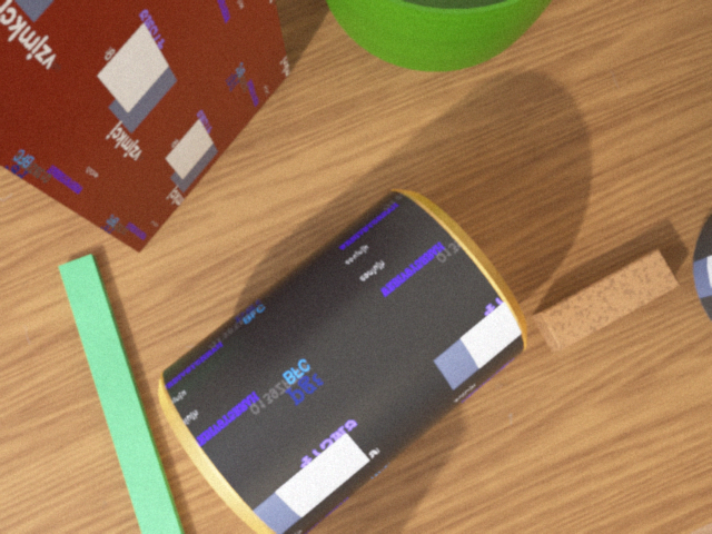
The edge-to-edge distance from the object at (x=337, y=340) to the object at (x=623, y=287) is 1.7 cm.
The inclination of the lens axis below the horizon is 81 deg.
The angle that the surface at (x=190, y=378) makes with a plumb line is 47 deg.
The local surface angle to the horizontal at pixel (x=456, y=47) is 85 deg.
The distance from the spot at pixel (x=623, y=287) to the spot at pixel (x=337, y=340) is 12.7 cm.
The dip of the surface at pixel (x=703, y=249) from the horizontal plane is 90 deg.
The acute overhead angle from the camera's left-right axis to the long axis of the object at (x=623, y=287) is 28 deg.
